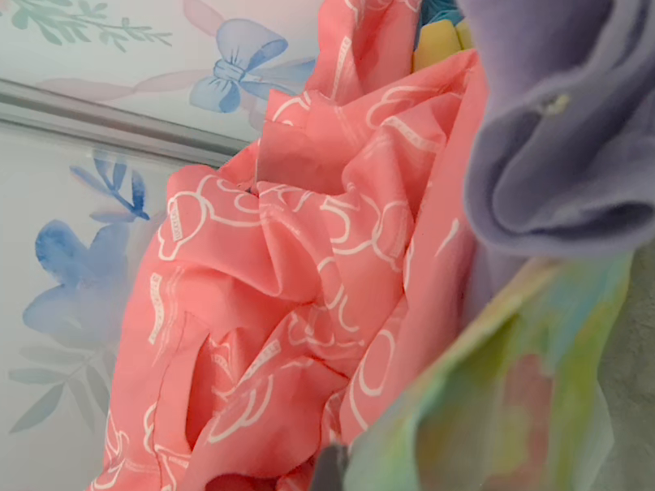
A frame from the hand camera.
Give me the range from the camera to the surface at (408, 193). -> Roughly 25.4 cm.
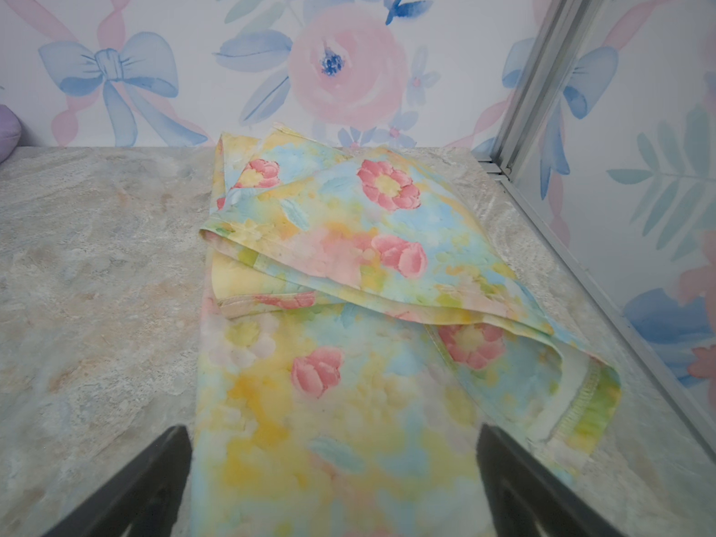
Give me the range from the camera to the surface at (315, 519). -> Roughly 13.1 cm.
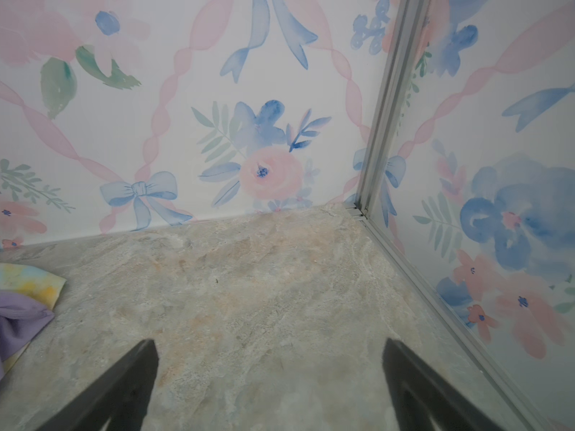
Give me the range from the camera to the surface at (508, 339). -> Roughly 36.0 cm.
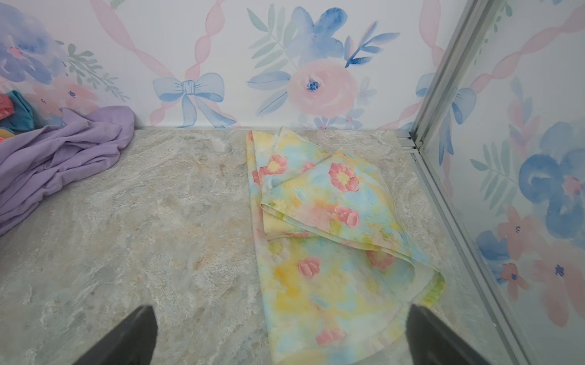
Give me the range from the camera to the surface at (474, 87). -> Roughly 47.8 cm.
